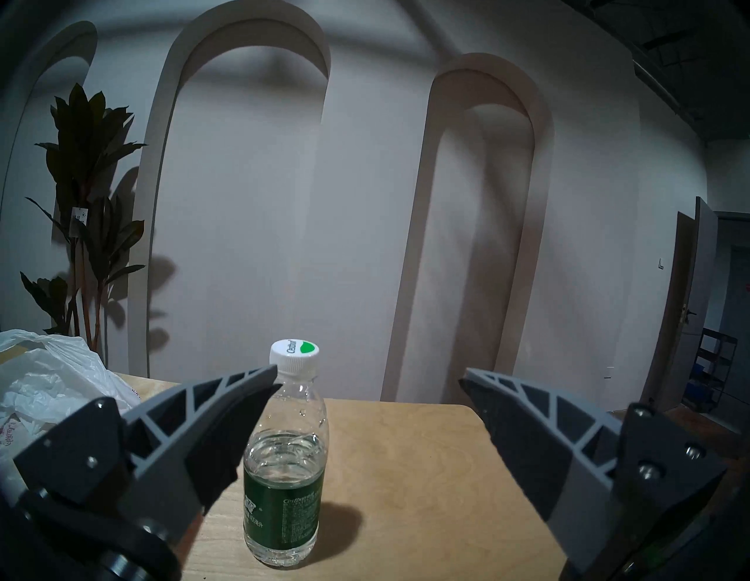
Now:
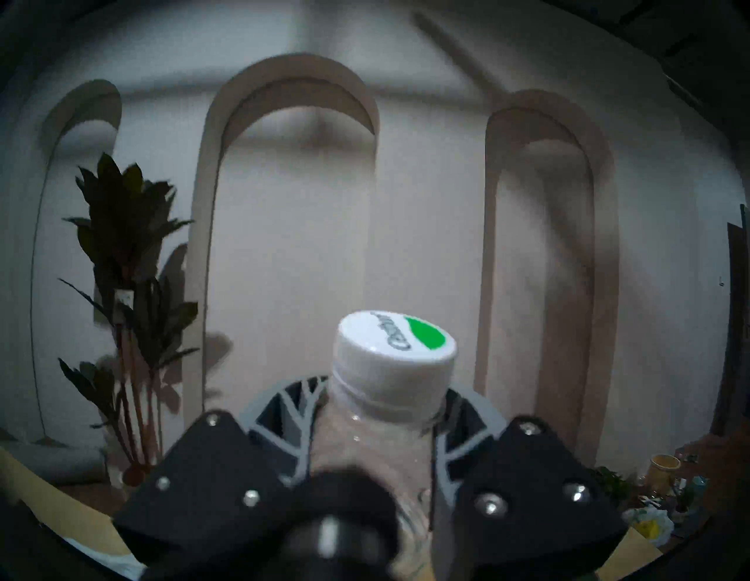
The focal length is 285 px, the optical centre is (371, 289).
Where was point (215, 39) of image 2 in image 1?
out of view
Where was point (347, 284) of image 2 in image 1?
[288, 219]
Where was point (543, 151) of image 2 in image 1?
[490, 115]
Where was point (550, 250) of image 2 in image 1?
[482, 209]
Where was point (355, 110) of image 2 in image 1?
[312, 54]
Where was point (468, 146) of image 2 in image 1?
[412, 100]
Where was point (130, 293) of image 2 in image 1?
[85, 211]
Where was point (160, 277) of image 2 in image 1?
[113, 197]
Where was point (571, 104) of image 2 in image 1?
[522, 74]
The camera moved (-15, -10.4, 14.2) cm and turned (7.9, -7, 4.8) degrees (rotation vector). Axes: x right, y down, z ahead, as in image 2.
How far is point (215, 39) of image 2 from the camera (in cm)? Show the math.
Match in image 1: out of view, so can't triangulate
Estimated depth: about 117.0 cm
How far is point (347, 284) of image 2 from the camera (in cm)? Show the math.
Match in image 1: (288, 219)
Lens distortion: small
With the camera's turn undone = (288, 219) rotated by (-7.9, 7, -4.8) degrees = (322, 266)
Parallax in x = 322 - 347 = -25 px
Pixels from centre = 322 - 371 = -49 px
Depth = (focal length * move right - pixels from centre * move ahead) / parallax = (285 * (-15) - (-49) * 14.2) / (-25) = (-4275 - (-695.8)) / (-25) = -3579.2 / (-25) = 143.2 cm
